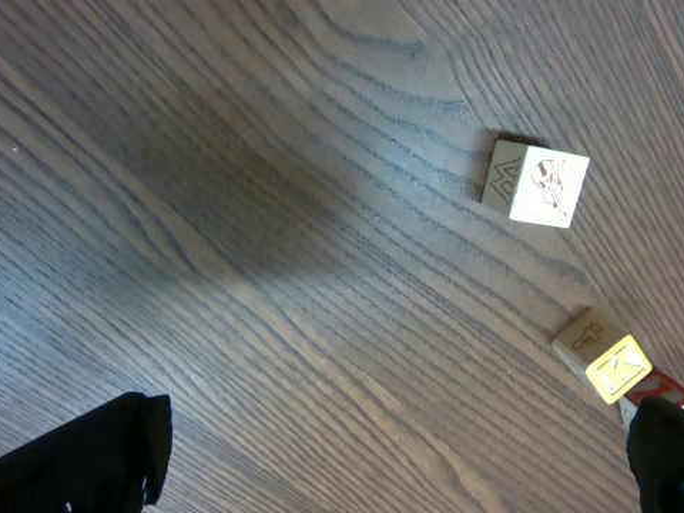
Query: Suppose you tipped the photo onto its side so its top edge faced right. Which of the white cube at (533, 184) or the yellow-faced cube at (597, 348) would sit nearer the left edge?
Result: the yellow-faced cube
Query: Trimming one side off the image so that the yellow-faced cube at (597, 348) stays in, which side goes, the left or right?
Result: left
